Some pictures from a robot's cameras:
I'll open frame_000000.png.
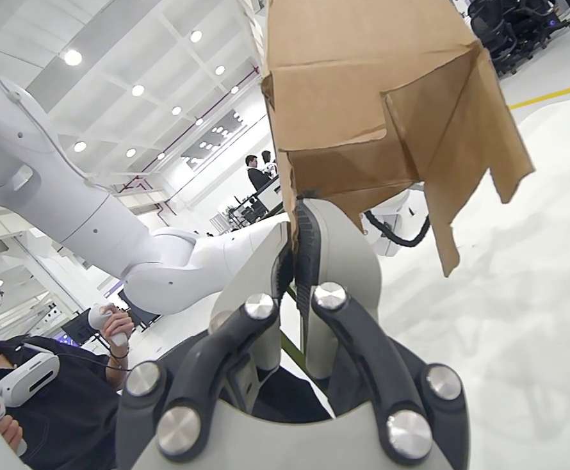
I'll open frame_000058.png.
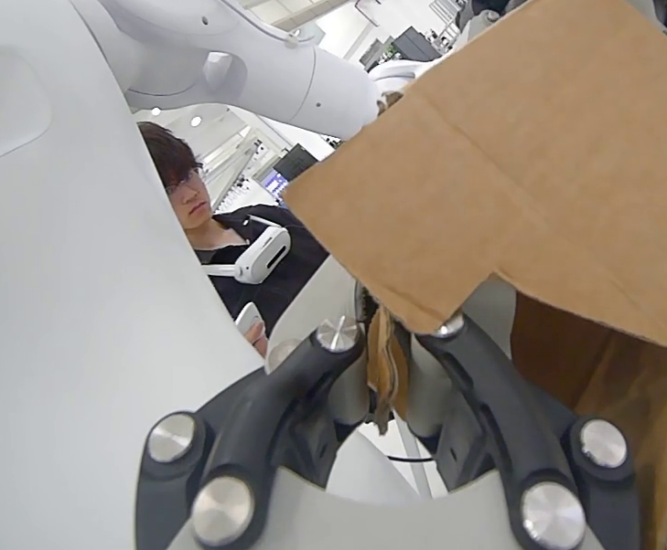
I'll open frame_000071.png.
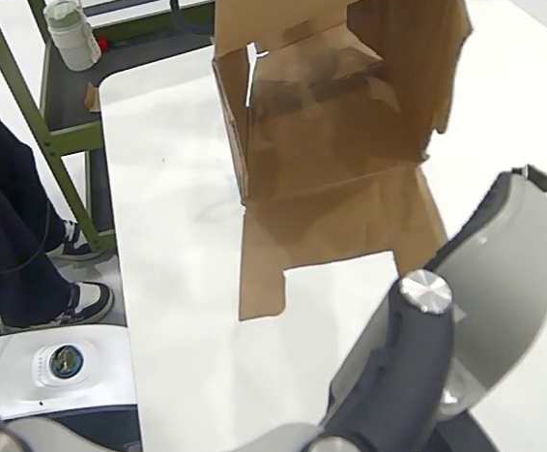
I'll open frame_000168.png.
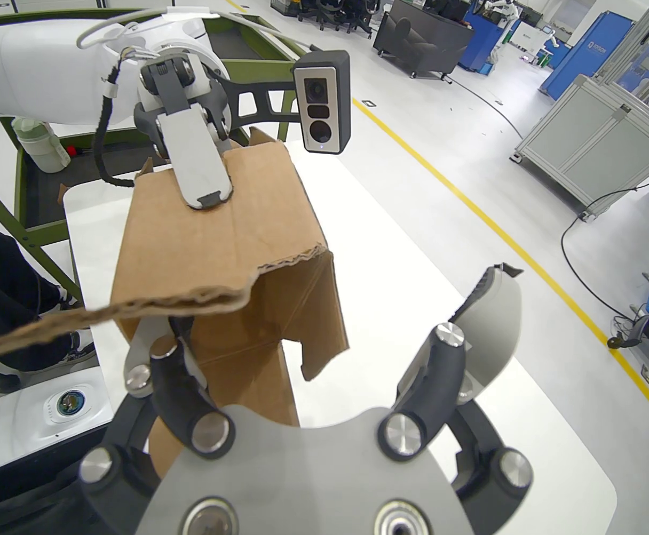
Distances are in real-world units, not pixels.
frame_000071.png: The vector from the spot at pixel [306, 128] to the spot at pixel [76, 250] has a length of 1.0 m.
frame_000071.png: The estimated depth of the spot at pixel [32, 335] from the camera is 0.7 m.
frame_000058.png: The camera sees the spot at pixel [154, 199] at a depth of 0.3 m.
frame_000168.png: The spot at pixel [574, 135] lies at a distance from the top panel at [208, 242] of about 3.5 m.
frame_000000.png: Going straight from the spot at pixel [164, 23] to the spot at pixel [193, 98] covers 2.0 m.
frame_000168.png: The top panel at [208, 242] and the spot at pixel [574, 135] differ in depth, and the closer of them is the top panel at [208, 242].
